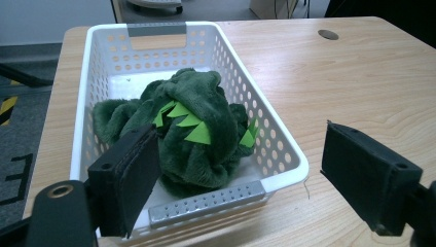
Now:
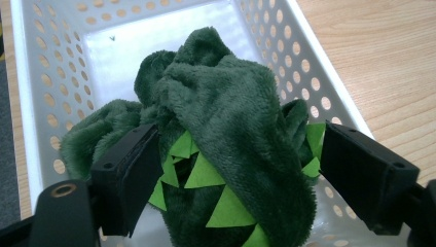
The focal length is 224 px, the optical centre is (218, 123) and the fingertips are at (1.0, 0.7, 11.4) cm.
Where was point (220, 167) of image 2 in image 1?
[187, 99]
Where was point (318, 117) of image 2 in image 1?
[253, 117]
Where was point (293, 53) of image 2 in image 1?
[242, 88]
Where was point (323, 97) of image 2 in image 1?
[259, 109]
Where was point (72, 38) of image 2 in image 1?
[104, 73]
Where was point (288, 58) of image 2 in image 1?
[237, 88]
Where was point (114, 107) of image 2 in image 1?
[127, 100]
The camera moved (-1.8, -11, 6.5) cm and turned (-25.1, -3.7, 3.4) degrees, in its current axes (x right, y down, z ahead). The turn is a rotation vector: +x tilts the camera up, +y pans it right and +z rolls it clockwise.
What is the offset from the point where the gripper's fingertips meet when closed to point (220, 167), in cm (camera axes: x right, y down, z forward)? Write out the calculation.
Same point in image 1: (187, 99)
Lens distortion: small
Corrected for the turn = (187, 99) rotated by (25.1, 3.7, -3.4) degrees = (193, -10)
Shift in y = -10 - 167 = -177 px
Pixels from centre = -10 - 123 = -133 px
Depth = (focal length * move down - pixels from centre * move ahead) / shift = (224 * (-11) - (-133) * 6.5) / (-177) = (-2464 - (-864.5)) / (-177) = -1599.5 / (-177) = 9.0 cm
Right of the camera = (x - centre x) * depth / focal length = (220 - 218) * 9.0 / 224 = 0.1 cm
Down from the camera = (y - centre y) * depth / focal length = (167 - 123) * 9.0 / 224 = 1.8 cm
From the fingertips = (right, down, depth) - fingertips = (0.1, 1.8, 9.0) - (1.0, 0.7, 11.4) = (-0.9, 1.1, -2.4) cm
Between the fingers? maybe
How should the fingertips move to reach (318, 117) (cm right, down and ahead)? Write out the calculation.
Same point in image 1: (253, 117)
Lens distortion: small
Corrected for the turn = (253, 117) rotated by (25.1, 3.7, -3.4) degrees = (270, 7)
Shift in y = 7 - 117 = -110 px
Pixels from centre = 7 - 123 = -116 px
Depth = (focal length * move down - pixels from centre * move ahead) / shift = (224 * (-11) - (-116) * 6.5) / (-110) = (-2464 - (-754)) / (-110) = -1710 / (-110) = 15.5 cm
Right of the camera = (x - centre x) * depth / focal length = (318 - 218) * 15.5 / 224 = 6.9 cm
Down from the camera = (y - centre y) * depth / focal length = (117 - 123) * 15.5 / 224 = -0.4 cm
From the fingertips = (right, down, depth) - fingertips = (6.9, -0.4, 15.5) - (1.0, 0.7, 11.4) = (5.9, -1.1, 4.1) cm
Between the fingers? no
